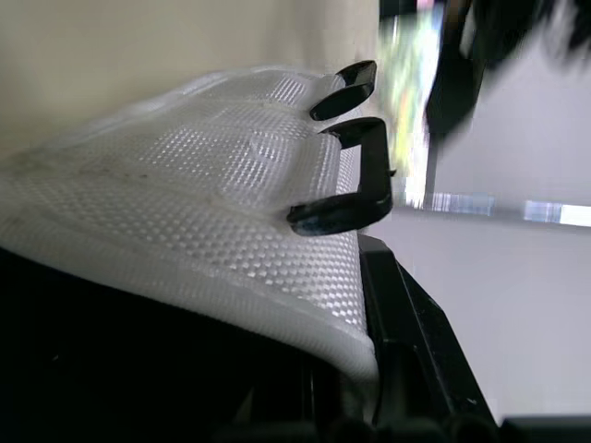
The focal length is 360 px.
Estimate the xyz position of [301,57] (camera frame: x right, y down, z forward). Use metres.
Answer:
(0.003, -0.132, 0.283)

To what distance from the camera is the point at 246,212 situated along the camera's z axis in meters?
0.062

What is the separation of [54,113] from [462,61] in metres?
0.192

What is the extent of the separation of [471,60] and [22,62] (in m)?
0.198

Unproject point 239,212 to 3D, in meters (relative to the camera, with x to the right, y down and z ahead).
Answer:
(-0.010, -0.002, 0.062)

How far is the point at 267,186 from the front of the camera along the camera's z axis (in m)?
0.068

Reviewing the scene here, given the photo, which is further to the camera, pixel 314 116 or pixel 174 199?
pixel 314 116

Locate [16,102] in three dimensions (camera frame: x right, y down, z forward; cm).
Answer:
(-7.0, -3.0, 8.8)

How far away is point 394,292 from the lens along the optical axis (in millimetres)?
63

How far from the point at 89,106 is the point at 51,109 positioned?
0.011 meters

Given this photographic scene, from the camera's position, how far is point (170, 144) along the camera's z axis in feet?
0.271

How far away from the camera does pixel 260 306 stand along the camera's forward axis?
0.055m

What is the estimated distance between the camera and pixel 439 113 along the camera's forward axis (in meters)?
0.193

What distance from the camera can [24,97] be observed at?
90 millimetres

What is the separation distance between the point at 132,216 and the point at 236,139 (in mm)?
34

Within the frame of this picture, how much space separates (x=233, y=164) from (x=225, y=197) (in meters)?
0.012

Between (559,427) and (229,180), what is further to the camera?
(229,180)

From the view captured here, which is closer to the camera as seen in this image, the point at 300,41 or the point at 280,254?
the point at 280,254

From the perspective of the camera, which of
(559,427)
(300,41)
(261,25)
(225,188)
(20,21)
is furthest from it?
(300,41)

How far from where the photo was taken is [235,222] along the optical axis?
0.061m

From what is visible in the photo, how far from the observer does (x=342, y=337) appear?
0.054m

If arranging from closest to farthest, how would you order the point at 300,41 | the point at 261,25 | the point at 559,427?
the point at 559,427 → the point at 261,25 → the point at 300,41

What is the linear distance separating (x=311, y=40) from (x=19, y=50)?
9.97 inches
